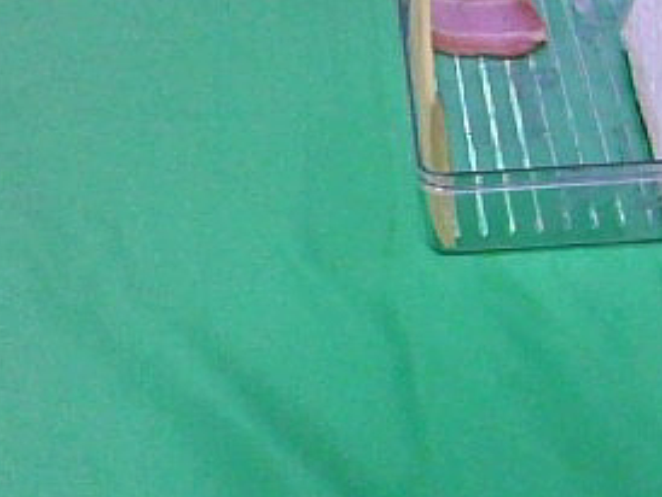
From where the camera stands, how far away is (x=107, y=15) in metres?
0.553

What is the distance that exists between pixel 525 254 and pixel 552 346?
0.142ft

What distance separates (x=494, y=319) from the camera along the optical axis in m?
0.437

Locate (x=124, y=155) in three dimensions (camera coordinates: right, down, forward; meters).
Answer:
(-0.084, -0.038, 0.497)

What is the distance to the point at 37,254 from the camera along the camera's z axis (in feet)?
1.527

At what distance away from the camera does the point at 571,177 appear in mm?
428

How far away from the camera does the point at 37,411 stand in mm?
421

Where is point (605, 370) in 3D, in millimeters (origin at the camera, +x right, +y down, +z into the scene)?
(98, 44, 421)

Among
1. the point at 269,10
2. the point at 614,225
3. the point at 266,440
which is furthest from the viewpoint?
the point at 269,10

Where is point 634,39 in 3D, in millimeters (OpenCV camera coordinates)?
(131, -90, 508)

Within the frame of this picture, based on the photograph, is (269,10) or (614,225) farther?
(269,10)

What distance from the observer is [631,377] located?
1.373ft

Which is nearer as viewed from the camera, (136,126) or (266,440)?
(266,440)

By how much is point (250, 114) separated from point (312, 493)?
0.181 m

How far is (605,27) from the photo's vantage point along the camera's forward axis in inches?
21.10

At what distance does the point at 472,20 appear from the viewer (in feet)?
1.763

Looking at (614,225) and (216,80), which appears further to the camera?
(216,80)

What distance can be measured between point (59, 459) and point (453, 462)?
0.433ft

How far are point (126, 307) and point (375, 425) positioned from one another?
0.106 metres

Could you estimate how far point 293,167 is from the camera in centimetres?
48.9

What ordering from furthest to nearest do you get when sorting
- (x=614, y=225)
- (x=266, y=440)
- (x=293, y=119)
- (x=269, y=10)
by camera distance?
(x=269, y=10), (x=293, y=119), (x=614, y=225), (x=266, y=440)

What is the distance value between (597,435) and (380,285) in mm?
99
